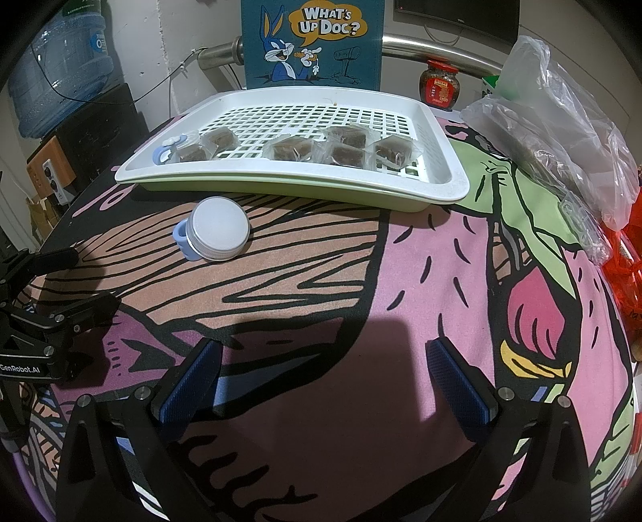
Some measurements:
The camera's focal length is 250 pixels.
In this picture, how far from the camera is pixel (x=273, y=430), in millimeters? 89 mm.
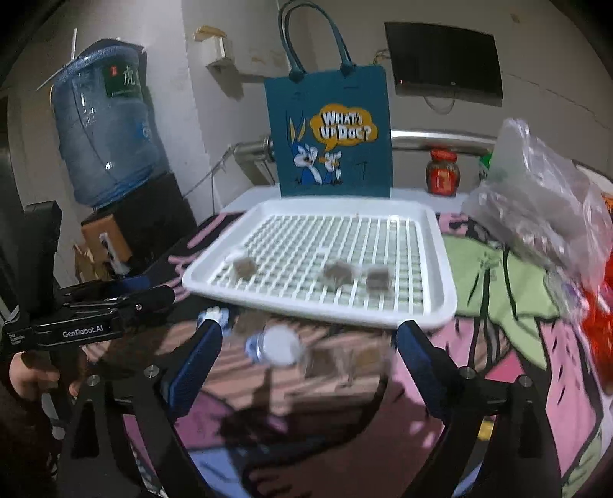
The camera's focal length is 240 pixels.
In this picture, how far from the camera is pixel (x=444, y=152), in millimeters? 432 mm.
